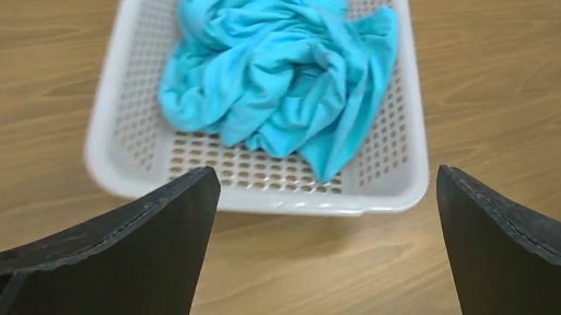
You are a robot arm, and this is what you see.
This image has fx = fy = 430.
how far do I still have to push forward to be even with the turquoise cloth at column 270, row 70
A rough figure will do.

22 centimetres

Is the turquoise cloth at column 270, row 70 found on the right side of the jaws from the camera's view? Return a boolean.

false

